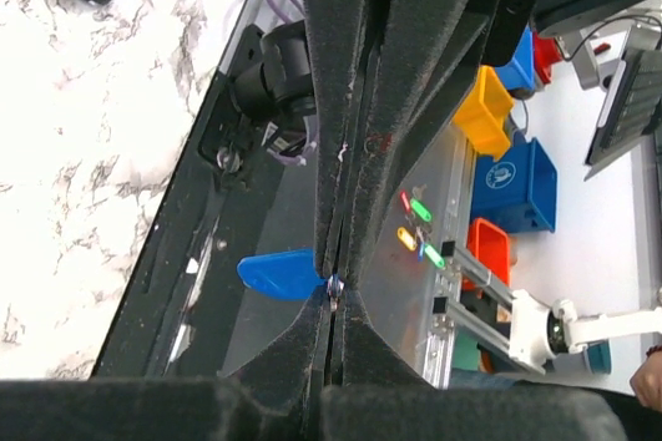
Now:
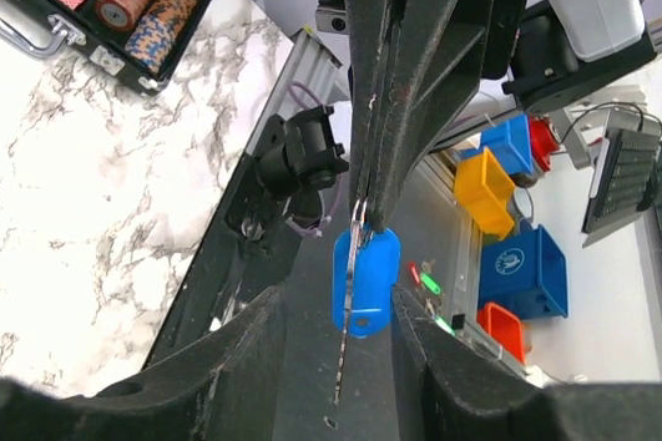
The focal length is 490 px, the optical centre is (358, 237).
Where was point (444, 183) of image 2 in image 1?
hidden
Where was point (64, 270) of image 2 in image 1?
[15, 217]
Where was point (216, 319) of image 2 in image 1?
[193, 260]
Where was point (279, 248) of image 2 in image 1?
[260, 180]
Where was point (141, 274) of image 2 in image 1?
[105, 216]
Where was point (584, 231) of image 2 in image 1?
[587, 162]
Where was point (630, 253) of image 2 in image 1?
[622, 169]
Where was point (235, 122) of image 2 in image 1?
[205, 35]
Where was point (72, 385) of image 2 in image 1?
[38, 341]
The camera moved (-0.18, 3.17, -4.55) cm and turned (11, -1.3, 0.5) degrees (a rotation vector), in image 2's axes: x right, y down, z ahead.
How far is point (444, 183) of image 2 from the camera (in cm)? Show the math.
In image 1: hidden, so can't triangulate
Depth by eye ~ 105.0 cm
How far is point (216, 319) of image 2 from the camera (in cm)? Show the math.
In image 1: (193, 260)
Lens distortion: small
With the camera's turn undone = (193, 260) rotated by (-11, 1.3, -0.5) degrees = (201, 357)
Shift in y = 357 - 319 = 38 px
Pixels from centre = 357 - 237 = 120 px
Depth = (focal length * move down - pixels from centre * move ahead) / shift = (490 * 3.17 - 120 * (-4.55)) / 38 = (1553.3 - (-546)) / 38 = 2099.3 / 38 = 55.2 cm
